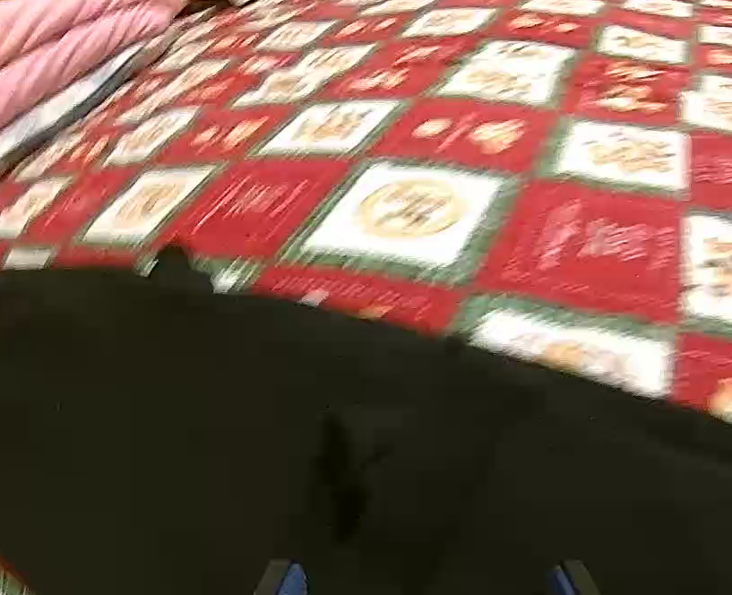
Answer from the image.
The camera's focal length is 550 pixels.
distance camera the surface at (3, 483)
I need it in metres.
0.218 metres
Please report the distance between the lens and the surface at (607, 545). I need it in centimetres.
11.2 centimetres
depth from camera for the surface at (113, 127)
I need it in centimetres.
54.1 centimetres
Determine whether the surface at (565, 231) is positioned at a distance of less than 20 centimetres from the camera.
no
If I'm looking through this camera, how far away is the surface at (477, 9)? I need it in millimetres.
559 millimetres
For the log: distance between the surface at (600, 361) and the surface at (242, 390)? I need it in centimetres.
13.3 centimetres
